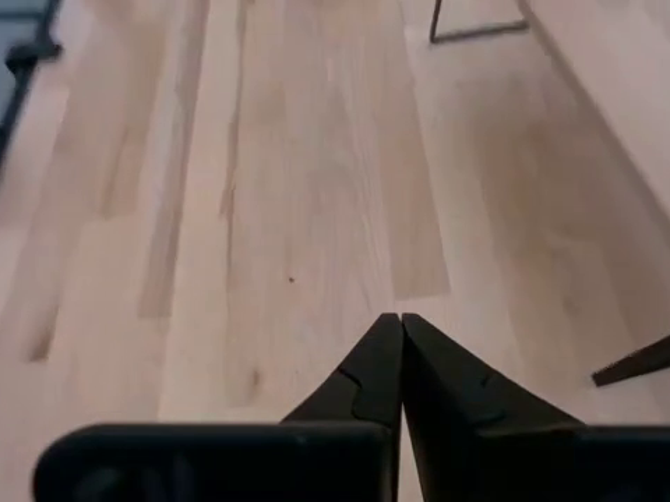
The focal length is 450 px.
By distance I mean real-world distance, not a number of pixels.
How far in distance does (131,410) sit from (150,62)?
387 millimetres

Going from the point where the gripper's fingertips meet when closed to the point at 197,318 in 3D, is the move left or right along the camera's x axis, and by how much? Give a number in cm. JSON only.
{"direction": "left", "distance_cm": 12.8}

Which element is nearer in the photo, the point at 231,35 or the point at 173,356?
the point at 173,356

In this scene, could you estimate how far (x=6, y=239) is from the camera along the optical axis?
0.42 meters

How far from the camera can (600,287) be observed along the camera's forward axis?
374 millimetres

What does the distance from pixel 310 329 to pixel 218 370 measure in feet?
0.26

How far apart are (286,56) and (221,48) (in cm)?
8.0

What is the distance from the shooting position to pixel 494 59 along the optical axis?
1.672ft

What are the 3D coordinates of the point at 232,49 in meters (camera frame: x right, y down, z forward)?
(-0.119, -0.235, 0.531)

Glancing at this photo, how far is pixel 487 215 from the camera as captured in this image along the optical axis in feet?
1.35

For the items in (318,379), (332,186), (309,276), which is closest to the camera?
(318,379)

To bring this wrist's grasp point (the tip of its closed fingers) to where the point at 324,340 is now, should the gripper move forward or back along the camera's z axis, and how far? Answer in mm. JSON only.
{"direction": "forward", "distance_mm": 254}

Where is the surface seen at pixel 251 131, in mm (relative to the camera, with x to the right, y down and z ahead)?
(-85, -123, 470)

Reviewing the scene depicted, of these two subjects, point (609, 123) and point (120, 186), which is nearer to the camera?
point (609, 123)

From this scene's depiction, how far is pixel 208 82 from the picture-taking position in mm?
506

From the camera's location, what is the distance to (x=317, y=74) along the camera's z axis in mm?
507

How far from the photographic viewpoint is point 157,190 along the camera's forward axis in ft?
1.44

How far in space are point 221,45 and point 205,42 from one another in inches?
0.78

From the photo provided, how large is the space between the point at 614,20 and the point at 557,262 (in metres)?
0.19

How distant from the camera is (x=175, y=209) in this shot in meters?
0.43

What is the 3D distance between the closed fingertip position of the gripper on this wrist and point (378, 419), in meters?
0.05

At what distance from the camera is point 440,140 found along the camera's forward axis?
456 millimetres

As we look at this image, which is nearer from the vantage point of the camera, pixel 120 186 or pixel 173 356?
pixel 173 356

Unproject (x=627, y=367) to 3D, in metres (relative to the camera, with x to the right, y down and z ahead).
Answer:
(0.204, 0.081, 0.304)

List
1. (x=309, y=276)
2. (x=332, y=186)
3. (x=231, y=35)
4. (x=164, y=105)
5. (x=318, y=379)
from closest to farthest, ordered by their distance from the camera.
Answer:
(x=318, y=379) → (x=309, y=276) → (x=332, y=186) → (x=164, y=105) → (x=231, y=35)

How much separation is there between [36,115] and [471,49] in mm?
485

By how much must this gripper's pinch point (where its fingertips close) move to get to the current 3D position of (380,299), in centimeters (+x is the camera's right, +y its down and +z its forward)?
(2.4, 2.1, 26.9)
